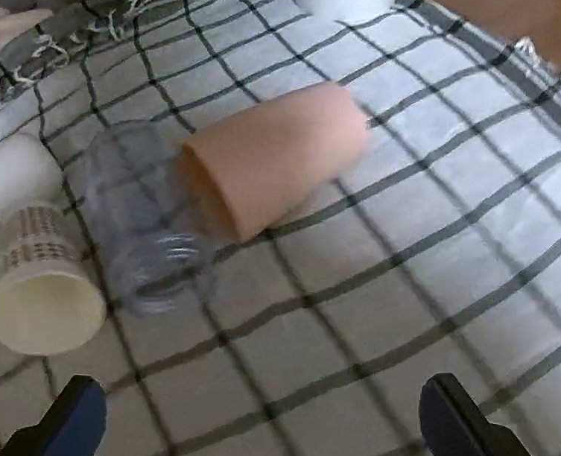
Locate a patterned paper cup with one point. (43,285)
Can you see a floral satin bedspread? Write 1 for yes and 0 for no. 0
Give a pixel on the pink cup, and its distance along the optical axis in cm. (274,170), 25.7 cm
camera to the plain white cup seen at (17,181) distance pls Its depth is about 30.2 cm.
